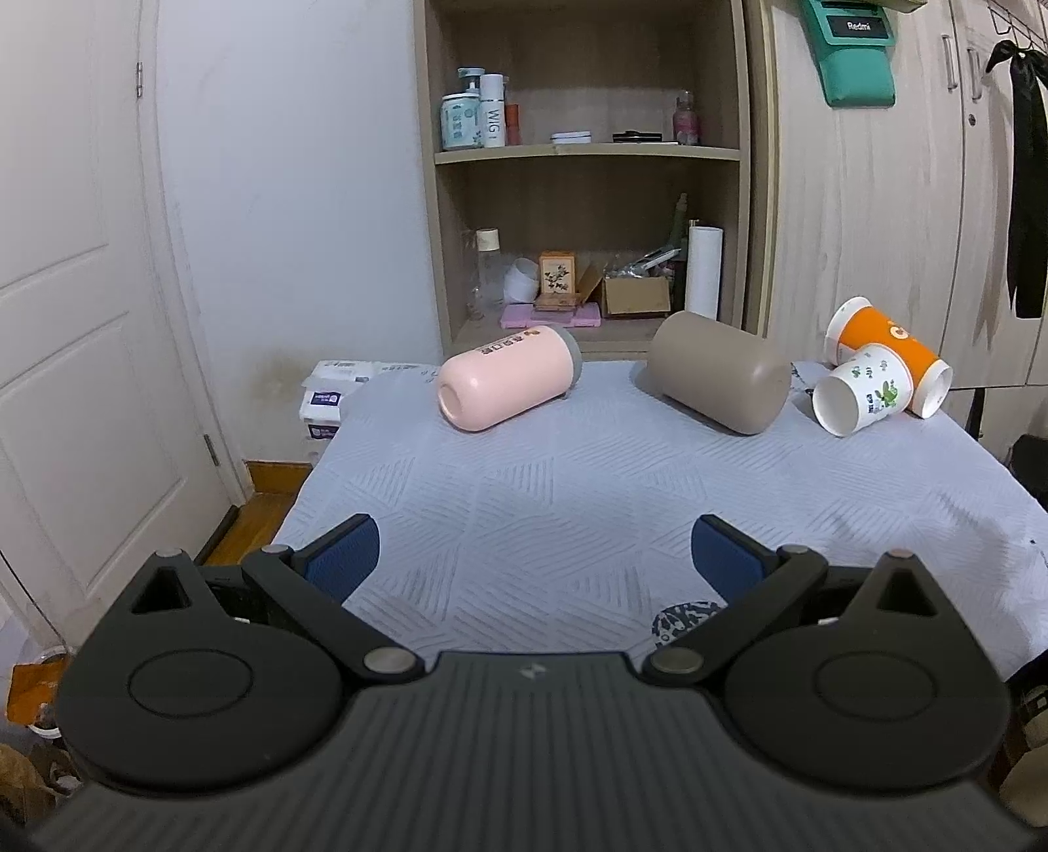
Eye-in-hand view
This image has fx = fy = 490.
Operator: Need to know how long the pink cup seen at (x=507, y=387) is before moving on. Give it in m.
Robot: 0.121
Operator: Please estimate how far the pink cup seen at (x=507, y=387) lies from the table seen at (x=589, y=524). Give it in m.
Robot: 0.129
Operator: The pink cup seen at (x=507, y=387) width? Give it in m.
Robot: 0.060
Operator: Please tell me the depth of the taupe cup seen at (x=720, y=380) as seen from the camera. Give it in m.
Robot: 0.340
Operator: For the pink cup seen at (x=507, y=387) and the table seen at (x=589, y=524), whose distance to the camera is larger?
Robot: pink cup
